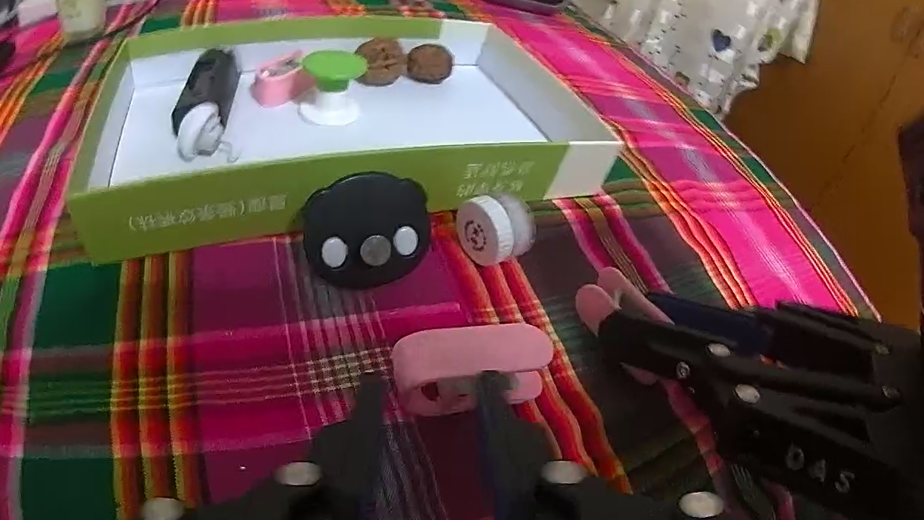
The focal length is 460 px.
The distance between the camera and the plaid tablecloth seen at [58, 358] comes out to 11.6 centimetres.
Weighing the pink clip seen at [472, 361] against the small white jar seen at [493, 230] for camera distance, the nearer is the pink clip.
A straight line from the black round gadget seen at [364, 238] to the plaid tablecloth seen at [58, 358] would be 11.9 centimetres long.
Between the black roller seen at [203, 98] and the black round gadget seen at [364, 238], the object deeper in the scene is the black roller.
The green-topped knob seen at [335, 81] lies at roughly 20.8 centimetres from the camera.
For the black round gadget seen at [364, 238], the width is 4.7 centimetres.
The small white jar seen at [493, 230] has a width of 3.0 centimetres.
